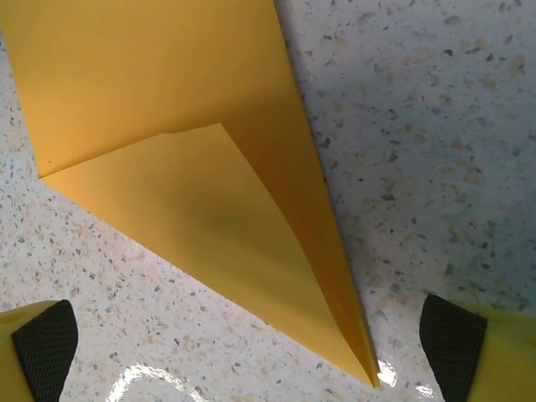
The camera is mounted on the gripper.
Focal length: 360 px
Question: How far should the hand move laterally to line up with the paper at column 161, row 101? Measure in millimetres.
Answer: Looks like 31 millimetres left.

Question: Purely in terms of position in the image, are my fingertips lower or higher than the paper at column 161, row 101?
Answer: The fingertips are lower in the image.

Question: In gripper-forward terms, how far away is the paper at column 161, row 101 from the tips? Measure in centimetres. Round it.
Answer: That'd be 6 centimetres.

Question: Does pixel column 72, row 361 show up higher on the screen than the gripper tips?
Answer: No.

